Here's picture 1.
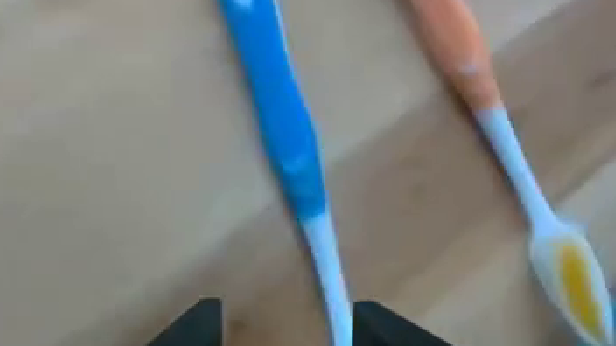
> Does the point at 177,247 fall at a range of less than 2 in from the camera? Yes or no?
no
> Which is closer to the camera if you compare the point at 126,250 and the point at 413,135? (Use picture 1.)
point at 126,250
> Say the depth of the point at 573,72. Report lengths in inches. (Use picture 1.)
7
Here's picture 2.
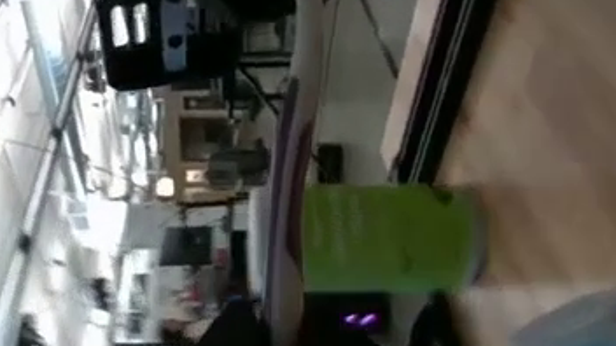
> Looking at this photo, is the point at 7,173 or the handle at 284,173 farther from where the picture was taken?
point at 7,173
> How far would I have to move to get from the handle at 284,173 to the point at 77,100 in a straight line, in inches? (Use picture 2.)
188
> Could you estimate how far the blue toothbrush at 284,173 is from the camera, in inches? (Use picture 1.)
5
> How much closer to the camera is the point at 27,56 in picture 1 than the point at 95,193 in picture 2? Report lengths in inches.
177
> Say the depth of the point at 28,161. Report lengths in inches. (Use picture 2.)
156
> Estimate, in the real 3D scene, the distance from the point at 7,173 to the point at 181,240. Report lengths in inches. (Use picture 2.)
50
